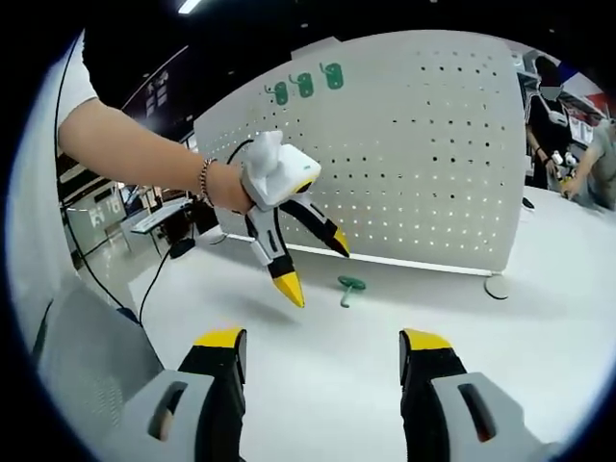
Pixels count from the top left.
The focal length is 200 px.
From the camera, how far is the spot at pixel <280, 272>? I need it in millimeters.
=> 230
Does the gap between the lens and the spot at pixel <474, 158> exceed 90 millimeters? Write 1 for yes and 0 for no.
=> 1
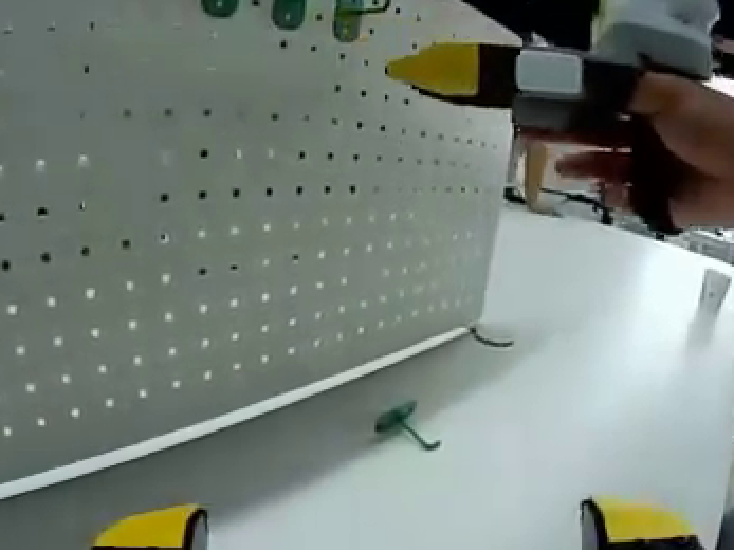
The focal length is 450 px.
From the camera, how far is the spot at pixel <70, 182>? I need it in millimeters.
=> 207
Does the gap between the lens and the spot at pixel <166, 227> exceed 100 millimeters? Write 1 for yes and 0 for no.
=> 1
